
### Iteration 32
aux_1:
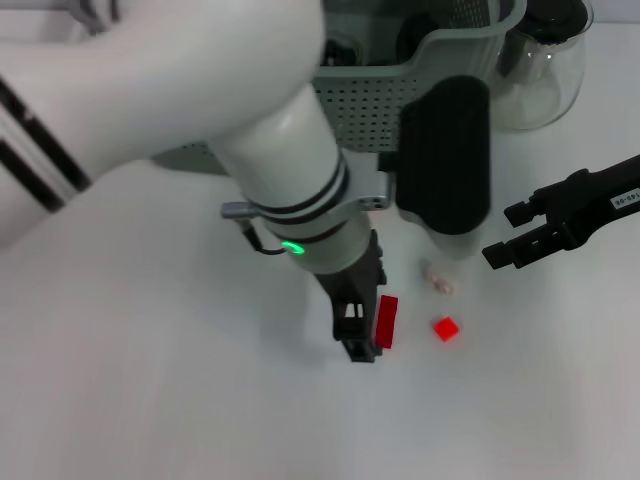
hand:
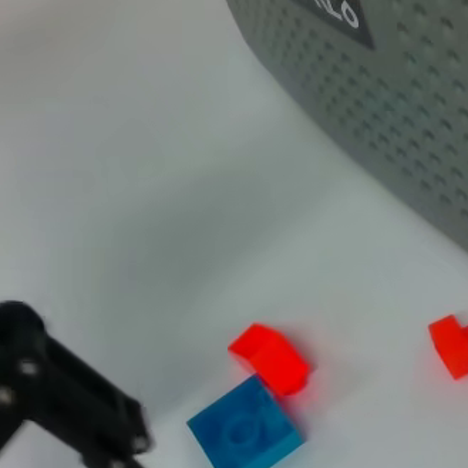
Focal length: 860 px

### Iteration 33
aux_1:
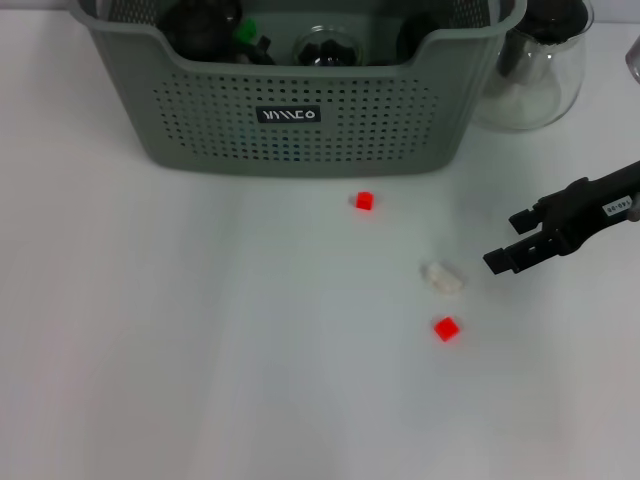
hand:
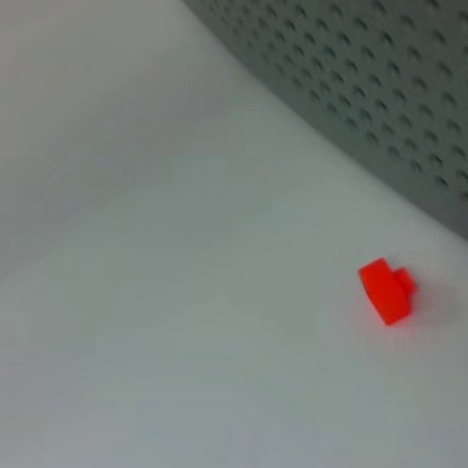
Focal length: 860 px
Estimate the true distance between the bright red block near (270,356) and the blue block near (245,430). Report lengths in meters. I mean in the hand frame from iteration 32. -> Best guess: 0.029 m.
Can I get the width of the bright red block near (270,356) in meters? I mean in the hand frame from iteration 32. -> About 0.017 m across.
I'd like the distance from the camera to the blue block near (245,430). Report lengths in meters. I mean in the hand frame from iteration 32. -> About 0.313 m.
